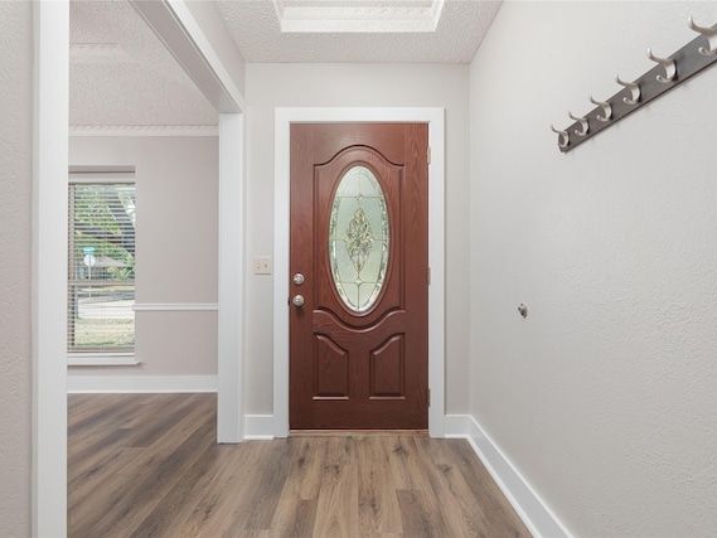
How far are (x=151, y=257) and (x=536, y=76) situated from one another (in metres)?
3.42

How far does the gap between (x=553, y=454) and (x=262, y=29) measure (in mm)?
2484

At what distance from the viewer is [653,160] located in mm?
1020

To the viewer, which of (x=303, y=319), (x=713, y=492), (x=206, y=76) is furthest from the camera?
(x=303, y=319)

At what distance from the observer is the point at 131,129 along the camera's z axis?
12.5 ft

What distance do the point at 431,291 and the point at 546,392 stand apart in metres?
1.14

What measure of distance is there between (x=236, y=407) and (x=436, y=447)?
1.22 metres

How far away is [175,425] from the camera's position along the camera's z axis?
289 cm

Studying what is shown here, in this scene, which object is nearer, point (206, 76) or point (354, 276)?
point (206, 76)

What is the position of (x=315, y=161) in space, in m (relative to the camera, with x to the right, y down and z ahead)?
(-0.27, -0.68, 2.67)

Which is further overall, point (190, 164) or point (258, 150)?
point (190, 164)

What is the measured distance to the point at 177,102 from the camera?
3349 millimetres

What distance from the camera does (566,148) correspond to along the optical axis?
4.68 ft

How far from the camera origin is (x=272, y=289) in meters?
2.65

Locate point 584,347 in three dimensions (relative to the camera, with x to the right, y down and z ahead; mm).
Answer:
(714, 248, 1319)

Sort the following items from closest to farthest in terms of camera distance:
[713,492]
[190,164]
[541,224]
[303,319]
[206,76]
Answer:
[713,492], [541,224], [206,76], [303,319], [190,164]

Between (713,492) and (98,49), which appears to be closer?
(713,492)

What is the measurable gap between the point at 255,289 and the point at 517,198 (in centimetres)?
163

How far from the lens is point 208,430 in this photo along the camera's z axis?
278 cm

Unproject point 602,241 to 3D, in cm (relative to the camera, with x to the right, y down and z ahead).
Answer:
(72, -8, 123)

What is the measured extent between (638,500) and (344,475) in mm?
1371

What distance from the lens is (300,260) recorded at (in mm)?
2650

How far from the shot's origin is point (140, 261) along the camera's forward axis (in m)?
3.81
